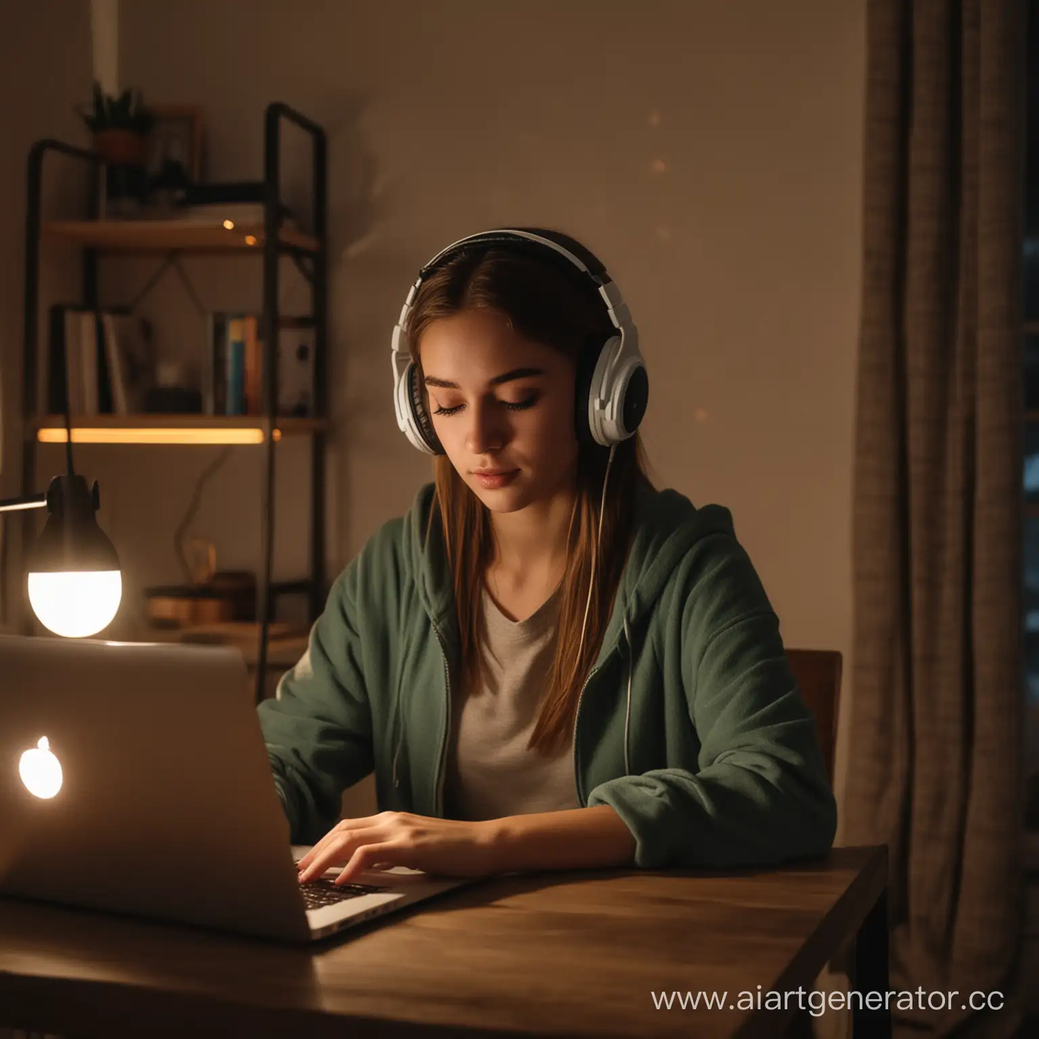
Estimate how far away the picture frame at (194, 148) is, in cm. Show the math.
Edges: (194, 105), (194, 182)
True size ≈ 18.2 cm
Apparent size = 182 − 105 = 77 px
Focal length ≈ 1340 px
Distance = focal length × true size / apparent size = 1340 × 18.2 / 77 = 316.7 cm
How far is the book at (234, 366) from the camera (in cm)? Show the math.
Edges: (235, 318), (235, 415)
True size ≈ 21.6 cm
Apparent size = 415 − 318 = 97 px
Distance = focal length × true size / apparent size = 1340 × 21.6 / 97 = 298.4 cm
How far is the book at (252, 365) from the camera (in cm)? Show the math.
Edges: (253, 315), (254, 415)
True size ≈ 22.1 cm
Apparent size = √((254 − 253)² + (415 − 315)²) = 100 px
Distance = focal length × true size / apparent size = 1340 × 22.1 / 100 = 296.1 cm
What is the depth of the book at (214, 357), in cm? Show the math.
Edges: (217, 312), (214, 415)
True size ≈ 23.1 cm
Apparent size = √((217 − 214)² + (415 − 312)²) = 103 px
Distance = focal length × true size / apparent size = 1340 × 23.1 / 103 = 300.5 cm
